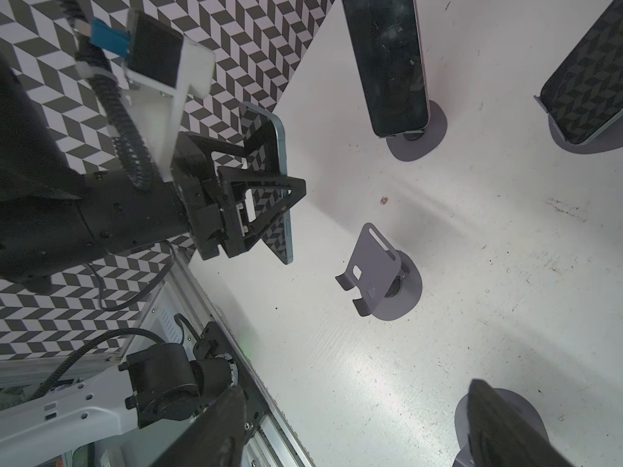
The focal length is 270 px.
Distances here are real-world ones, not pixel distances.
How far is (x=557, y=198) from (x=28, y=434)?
0.596 metres

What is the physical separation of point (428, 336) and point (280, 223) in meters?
0.209

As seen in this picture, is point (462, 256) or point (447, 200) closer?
point (462, 256)

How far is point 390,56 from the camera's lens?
0.920 feet

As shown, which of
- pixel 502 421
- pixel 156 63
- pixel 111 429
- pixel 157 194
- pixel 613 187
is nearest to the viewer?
pixel 502 421

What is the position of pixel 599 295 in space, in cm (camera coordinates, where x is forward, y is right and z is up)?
(22.8, 27.0, -5.4)

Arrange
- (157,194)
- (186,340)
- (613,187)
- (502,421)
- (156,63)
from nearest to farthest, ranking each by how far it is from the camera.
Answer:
(502,421) < (156,63) < (157,194) < (613,187) < (186,340)

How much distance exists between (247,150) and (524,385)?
13.71 inches

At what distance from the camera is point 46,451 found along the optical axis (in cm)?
30.7

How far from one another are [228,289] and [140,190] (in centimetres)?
33.4

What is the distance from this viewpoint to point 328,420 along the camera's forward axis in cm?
34.6

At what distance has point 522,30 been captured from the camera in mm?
327

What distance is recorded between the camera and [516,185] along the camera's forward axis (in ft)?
0.944

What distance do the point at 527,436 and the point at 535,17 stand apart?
0.457m

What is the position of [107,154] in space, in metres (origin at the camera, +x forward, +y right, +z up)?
(0.504, -0.350, 0.125)

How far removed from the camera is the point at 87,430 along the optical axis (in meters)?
0.326

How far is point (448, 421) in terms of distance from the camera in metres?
0.271

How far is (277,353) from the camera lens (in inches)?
16.41

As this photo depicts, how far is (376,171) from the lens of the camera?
392mm

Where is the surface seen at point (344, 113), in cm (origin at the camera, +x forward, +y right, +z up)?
(45.5, 5.8, 18.5)

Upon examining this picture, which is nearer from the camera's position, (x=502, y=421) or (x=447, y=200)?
(x=502, y=421)

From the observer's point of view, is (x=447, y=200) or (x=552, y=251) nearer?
(x=552, y=251)

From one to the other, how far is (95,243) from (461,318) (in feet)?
1.115
